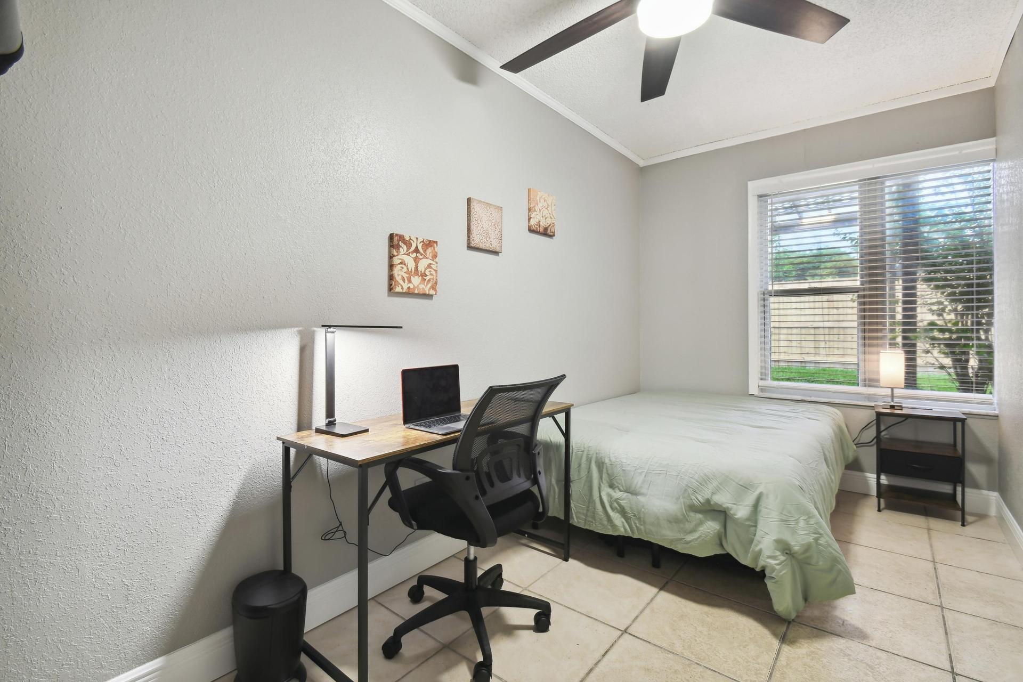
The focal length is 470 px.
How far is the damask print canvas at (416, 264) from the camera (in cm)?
221.1
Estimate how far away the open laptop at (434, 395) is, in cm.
199.4
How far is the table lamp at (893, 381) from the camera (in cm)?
301.8
